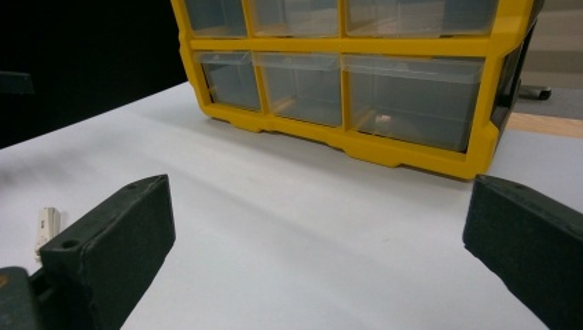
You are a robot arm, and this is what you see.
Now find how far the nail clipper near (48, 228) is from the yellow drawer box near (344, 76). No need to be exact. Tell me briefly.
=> ~310 mm
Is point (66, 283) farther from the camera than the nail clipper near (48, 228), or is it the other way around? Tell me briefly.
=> The nail clipper near (48, 228) is deeper.
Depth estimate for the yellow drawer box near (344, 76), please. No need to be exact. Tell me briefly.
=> I'd say 289 mm.
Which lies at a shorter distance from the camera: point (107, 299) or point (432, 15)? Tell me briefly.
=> The closer one is point (107, 299).
